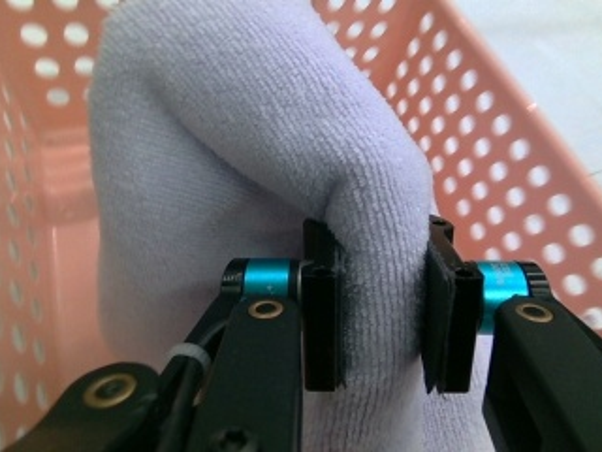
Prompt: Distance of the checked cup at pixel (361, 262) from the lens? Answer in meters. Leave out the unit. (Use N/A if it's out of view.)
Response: N/A

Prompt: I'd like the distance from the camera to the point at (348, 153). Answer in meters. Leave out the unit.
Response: 0.079

